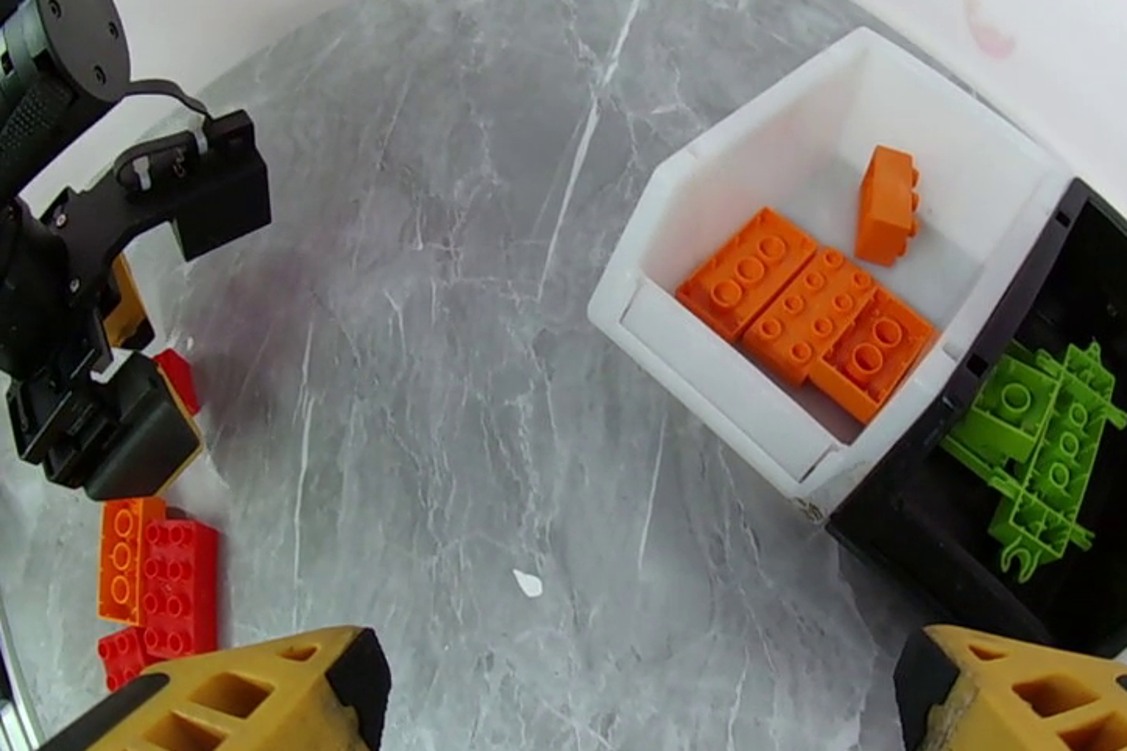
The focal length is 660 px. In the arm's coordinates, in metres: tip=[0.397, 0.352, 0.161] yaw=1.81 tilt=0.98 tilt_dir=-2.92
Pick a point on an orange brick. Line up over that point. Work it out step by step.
Orange brick: at (761, 259)
Where the gripper would land: (635, 674)
Offset right in the image ≈ 0.057 m
Offset up in the image ≈ 0.170 m
Image right, in the arm's axes = (cos(yaw), sin(yaw)) = (cos(1.81), sin(1.81)) = (-0.237, 0.972)
Image up, in the arm's axes = (-sin(yaw), cos(yaw)) = (-0.972, -0.237)
Move = offset right × image right + offset up × image up = 0.057 × (-0.237, 0.972) + 0.170 × (-0.972, -0.237) = (-0.179, 0.015) m
Target = tip + move = (0.397, 0.352) + (-0.179, 0.015) = (0.218, 0.367) m
Distance to move = √((-0.179)² + 0.015²) = 0.180 m
Lined up before the move (within 0.02 m)? 0.180 ≥ 0.02, so no
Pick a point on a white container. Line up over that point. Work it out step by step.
White container: at (791, 153)
Where the gripper would land: (635, 674)
Offset right in the image ≈ 0.071 m
Offset up in the image ≈ 0.210 m
Image right, in the arm's axes = (cos(yaw), sin(yaw)) = (cos(1.81), sin(1.81)) = (-0.237, 0.972)
Image up, in the arm's axes = (-sin(yaw), cos(yaw)) = (-0.972, -0.237)
Move = offset right × image right + offset up × image up = 0.071 × (-0.237, 0.972) + 0.210 × (-0.972, -0.237) = (-0.221, 0.019) m
Target = tip + move = (0.397, 0.352) + (-0.221, 0.019) = (0.176, 0.371) m
Distance to move = √((-0.221)² + 0.019²) = 0.222 m
Lined up before the move (within 0.02 m)? 0.222 ≥ 0.02, so no
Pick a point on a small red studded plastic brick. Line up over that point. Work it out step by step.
Small red studded plastic brick: at (181, 547)
Where the gripper would land: (635, 674)
Offset right in the image ≈ -0.197 m
Offset up in the image ≈ 0.032 m
Image right, in the arm's axes = (cos(yaw), sin(yaw)) = (cos(1.81), sin(1.81)) = (-0.237, 0.972)
Image up, in the arm's axes = (-sin(yaw), cos(yaw)) = (-0.972, -0.237)
Move = offset right × image right + offset up × image up = -0.197 × (-0.237, 0.972) + 0.032 × (-0.972, -0.237) = (0.016, -0.199) m
Target = tip + move = (0.397, 0.352) + (0.016, -0.199) = (0.413, 0.153) m
Distance to move = √(0.016² + (-0.199)²) = 0.200 m
Lined up before the move (within 0.02 m)? 0.200 ≥ 0.02, so no
